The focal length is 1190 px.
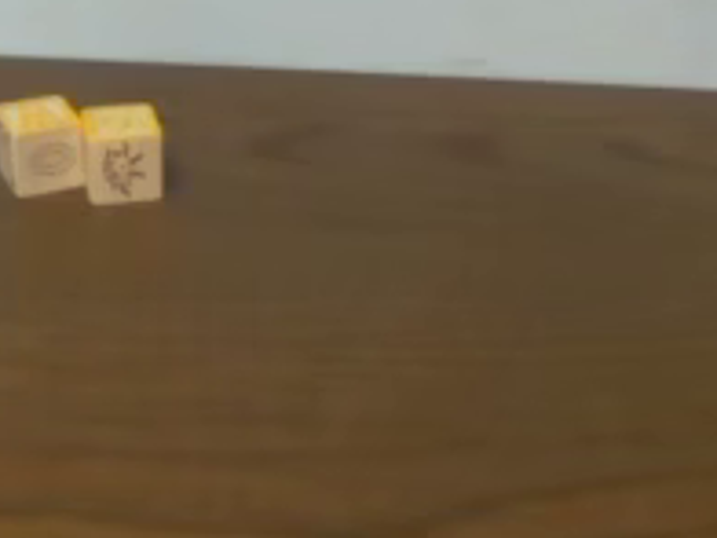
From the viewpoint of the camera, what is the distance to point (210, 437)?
0.36 m

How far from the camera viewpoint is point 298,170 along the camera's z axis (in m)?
0.51

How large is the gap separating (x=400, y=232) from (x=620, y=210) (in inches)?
3.80

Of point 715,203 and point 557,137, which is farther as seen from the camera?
point 557,137

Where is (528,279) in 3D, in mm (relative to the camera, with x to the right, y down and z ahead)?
(63, 4, 450)

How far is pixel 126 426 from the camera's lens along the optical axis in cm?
36.3

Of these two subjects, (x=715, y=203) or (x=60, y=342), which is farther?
(x=715, y=203)

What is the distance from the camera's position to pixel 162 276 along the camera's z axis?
0.43m

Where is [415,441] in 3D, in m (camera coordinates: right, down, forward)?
(0.017, 0.053, 0.368)

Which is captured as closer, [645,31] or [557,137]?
[557,137]

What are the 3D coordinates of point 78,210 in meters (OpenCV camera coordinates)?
(-0.112, -0.023, 0.469)

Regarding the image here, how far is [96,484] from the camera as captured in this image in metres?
0.34

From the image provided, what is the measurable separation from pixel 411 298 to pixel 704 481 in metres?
0.12

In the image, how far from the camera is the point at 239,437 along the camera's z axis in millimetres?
364

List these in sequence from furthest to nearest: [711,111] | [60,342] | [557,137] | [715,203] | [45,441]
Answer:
[711,111] > [557,137] > [715,203] > [60,342] > [45,441]

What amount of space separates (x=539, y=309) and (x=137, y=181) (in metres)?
0.17

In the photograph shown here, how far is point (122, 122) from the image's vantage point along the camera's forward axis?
18.62 inches

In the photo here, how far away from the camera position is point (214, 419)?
0.37 m

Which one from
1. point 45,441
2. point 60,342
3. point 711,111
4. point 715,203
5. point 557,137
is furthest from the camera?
point 711,111

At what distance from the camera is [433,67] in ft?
1.97

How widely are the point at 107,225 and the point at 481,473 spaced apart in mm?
188

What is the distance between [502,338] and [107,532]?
0.515 ft

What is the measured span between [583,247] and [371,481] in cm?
16.3
